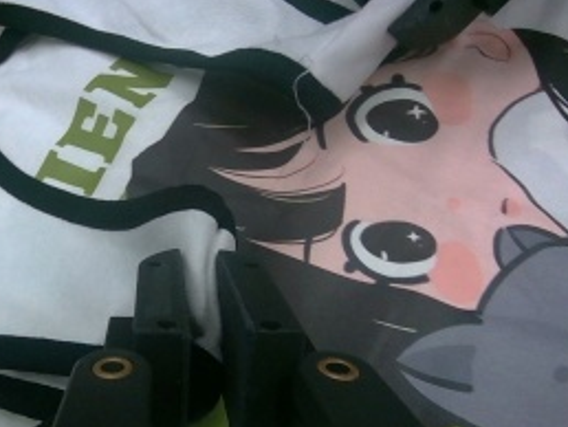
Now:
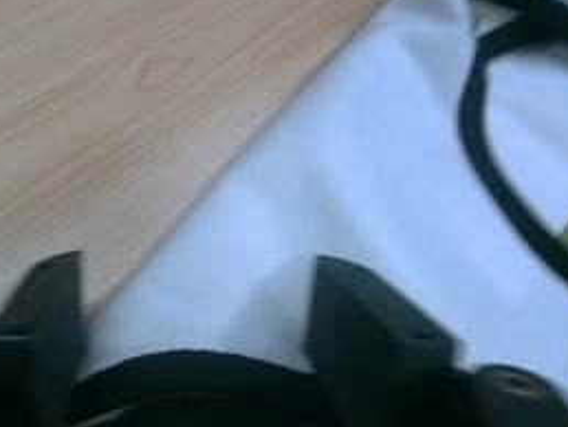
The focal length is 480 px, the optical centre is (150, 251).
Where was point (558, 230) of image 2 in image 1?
[35, 169]
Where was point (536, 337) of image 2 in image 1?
[5, 257]
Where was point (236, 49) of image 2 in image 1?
out of view
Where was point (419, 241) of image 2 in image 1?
out of view
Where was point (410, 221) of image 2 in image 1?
out of view
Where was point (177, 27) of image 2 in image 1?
out of view
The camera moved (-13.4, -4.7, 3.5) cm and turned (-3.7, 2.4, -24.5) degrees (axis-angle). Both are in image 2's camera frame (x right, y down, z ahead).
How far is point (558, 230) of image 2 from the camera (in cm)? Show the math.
In image 1: (35, 169)
Lens distortion: small
Without the rotation = (35, 169) rotated by (3.7, -2.4, 24.5) degrees = (64, 91)
Disparity in x = 64 − 558 = -494 px
Pixels from centre = 64 − 150 = -86 px
Depth = (focal length × move right − pixels from centre × move ahead) ÷ disparity = (480 × (-13.4) − (-86) × 3.5) ÷ (-494) = (-6432 − (-301)) ÷ (-494) = -6131 ÷ (-494) = 12.4 cm
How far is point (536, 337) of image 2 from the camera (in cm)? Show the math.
In image 1: (5, 257)
Lens distortion: small
Without the rotation = (5, 257) rotated by (3.7, -2.4, 24.5) degrees = (0, 161)
Disparity in x = 0 − 536 = -536 px
Pixels from centre = 0 − 150 = -150 px
Depth = (focal length × move right − pixels from centre × move ahead) ÷ disparity = (480 × (-13.4) − (-150) × 3.5) ÷ (-536) = (-6432 − (-525)) ÷ (-536) = -5907 ÷ (-536) = 11.0 cm
